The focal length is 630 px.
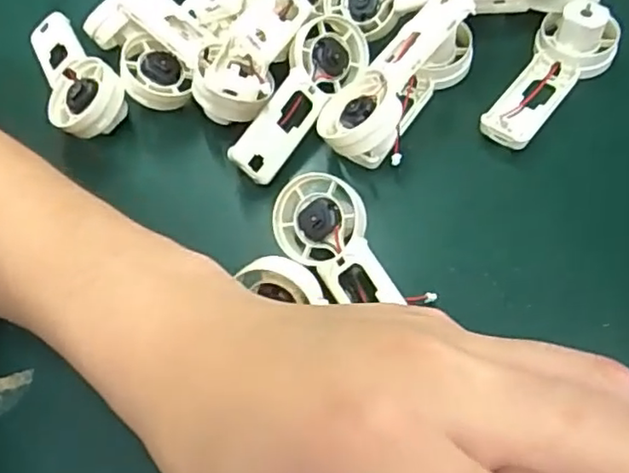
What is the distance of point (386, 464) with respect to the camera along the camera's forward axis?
0.402ft

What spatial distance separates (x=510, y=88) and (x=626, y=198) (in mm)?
76

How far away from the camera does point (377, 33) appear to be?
0.333m

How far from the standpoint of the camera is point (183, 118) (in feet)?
1.104

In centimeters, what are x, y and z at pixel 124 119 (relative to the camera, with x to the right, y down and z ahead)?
(-10.1, -6.2, 34.0)

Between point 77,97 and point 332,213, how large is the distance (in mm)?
151

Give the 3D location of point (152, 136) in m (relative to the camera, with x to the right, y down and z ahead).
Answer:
(-0.087, -0.053, 0.340)

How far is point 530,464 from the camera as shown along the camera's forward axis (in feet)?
0.428

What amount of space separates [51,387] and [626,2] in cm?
35.0

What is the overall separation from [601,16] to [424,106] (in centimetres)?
9.4

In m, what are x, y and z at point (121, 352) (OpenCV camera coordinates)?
(-0.054, 0.033, 0.177)

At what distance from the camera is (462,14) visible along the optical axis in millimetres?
292

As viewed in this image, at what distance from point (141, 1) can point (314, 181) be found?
141mm

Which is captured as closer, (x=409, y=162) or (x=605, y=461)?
(x=605, y=461)

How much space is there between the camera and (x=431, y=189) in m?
0.310

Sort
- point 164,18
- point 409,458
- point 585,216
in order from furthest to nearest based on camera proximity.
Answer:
point 164,18 > point 585,216 > point 409,458

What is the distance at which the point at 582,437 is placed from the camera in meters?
0.125

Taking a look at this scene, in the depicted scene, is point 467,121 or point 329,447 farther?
point 467,121

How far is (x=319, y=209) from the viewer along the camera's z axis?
272mm

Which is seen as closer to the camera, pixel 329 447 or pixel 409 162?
pixel 329 447

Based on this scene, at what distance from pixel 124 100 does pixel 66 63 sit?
38mm

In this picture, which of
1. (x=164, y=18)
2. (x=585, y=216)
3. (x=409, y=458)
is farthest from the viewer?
(x=164, y=18)

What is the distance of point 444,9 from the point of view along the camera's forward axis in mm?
297
